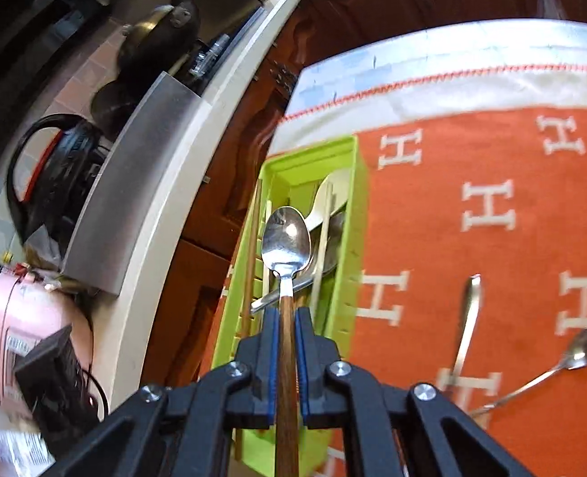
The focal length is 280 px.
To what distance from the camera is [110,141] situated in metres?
0.684

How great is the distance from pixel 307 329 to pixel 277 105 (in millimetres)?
514

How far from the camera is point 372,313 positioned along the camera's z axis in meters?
0.211

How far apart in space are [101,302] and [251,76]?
18.42 inches

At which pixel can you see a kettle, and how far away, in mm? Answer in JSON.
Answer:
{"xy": [59, 171], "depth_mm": 334}

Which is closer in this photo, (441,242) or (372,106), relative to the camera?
(441,242)

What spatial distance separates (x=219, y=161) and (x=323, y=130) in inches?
6.65

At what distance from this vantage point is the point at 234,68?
40.5 centimetres

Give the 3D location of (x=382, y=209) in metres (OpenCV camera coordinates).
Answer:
(0.081, -0.027, 0.243)

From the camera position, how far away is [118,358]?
0.851 ft

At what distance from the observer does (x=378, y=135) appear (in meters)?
0.280

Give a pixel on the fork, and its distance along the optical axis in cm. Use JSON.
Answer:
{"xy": [467, 320], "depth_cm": 16.2}

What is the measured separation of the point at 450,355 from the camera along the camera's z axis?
0.159m

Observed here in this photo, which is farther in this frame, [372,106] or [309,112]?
[309,112]

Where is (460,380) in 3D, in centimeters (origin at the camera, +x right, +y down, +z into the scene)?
(11.6, 9.7, 14.7)

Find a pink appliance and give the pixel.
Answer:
(23, 329)

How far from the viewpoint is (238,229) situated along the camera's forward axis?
44.1 cm

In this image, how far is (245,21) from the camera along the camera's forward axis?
0.556m

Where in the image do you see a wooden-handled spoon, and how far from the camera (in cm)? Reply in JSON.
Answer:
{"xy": [287, 239], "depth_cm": 15.6}

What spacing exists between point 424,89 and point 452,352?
277 mm

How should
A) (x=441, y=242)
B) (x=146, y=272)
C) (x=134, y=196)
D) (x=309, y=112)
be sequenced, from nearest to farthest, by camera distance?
1. (x=441, y=242)
2. (x=146, y=272)
3. (x=134, y=196)
4. (x=309, y=112)
